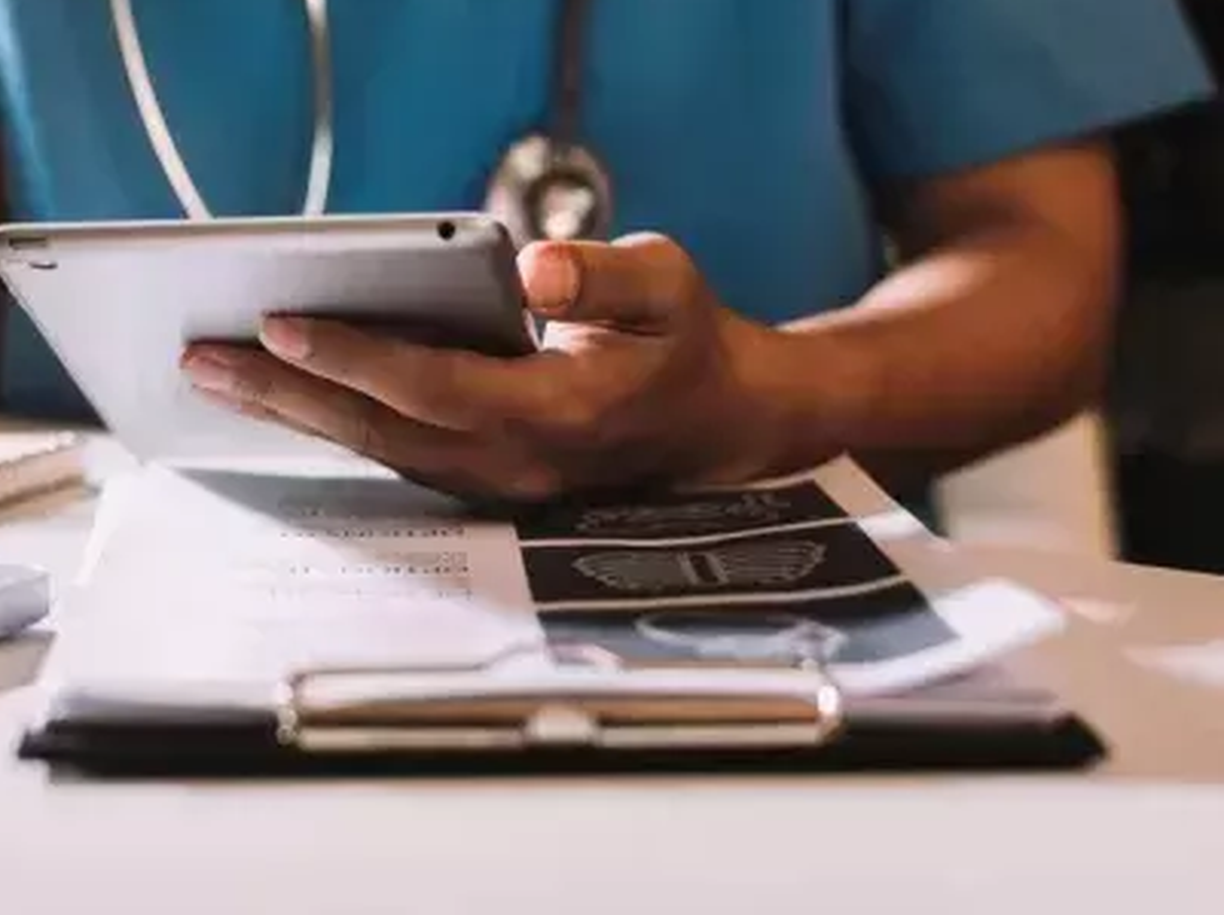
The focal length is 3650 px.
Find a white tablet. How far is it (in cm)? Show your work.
Location: (230, 294)
Edge pixels: (41, 330), (517, 288)
Size in the image = sqrt((517 - 41)**2 + (330 - 288)**2) = 478 px
Real size ~ 12.1 cm
Depth = focal length * real size / size in the image = 3650 * 12.1 / 478 = 92.4 cm
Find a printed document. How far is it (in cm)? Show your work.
Location: (489, 587)
Edge pixels: (68, 596), (1057, 614)
Size in the image = sqrt((1057 - 68)**2 + (614 - 596)**2) = 989 px
Real size ~ 23.0 cm
Depth = focal length * real size / size in the image = 3650 * 23.0 / 989 = 84.9 cm
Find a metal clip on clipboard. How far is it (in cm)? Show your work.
Location: (557, 706)
Edge pixels: (276, 706), (843, 706)
Size in the image = 843 - 276 = 567 px
Real size ~ 11.9 cm
Depth = focal length * real size / size in the image = 3650 * 11.9 / 567 = 76.6 cm
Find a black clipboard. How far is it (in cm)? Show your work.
Location: (560, 727)
Edge pixels: (19, 745), (1082, 727)
Size in the image = sqrt((1082 - 19)**2 + (745 - 727)**2) = 1063 px
Real size ~ 22.2 cm
Depth = focal length * real size / size in the image = 3650 * 22.2 / 1063 = 76.2 cm
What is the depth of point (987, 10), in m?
1.28
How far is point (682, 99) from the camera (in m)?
1.27
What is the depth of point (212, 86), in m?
1.29
